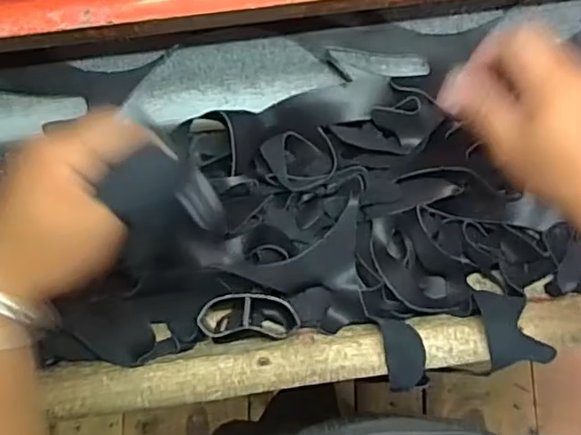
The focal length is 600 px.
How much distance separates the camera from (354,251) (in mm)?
497

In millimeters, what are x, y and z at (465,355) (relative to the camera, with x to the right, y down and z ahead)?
(136, 108, 464)

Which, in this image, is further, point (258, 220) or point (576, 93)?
point (258, 220)

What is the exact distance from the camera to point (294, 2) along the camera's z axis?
482 mm

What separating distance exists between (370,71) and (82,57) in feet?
0.83

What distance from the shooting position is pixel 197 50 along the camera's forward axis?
53.2 cm

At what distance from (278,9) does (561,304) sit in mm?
334

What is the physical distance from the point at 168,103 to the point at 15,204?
23.6 cm

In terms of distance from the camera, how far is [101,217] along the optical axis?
0.32 meters

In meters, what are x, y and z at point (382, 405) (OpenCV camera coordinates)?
(0.205, 0.419, 1.334)

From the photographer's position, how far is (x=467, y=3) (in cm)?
53.7

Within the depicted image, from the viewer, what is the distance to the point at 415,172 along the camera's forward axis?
509mm

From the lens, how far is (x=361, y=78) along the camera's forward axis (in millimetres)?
519

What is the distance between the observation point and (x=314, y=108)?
52.4cm

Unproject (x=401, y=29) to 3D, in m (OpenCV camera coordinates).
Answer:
(0.100, -0.168, 0.534)

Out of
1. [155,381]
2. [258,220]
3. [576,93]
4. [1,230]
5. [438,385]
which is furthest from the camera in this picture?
[438,385]

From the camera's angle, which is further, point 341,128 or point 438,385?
point 438,385

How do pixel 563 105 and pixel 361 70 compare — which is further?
pixel 361 70

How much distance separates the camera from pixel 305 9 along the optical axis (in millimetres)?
498

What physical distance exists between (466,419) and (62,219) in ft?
4.07

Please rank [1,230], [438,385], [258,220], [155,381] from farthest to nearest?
[438,385], [258,220], [155,381], [1,230]

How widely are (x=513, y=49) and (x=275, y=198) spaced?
238 millimetres

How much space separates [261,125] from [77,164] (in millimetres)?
229
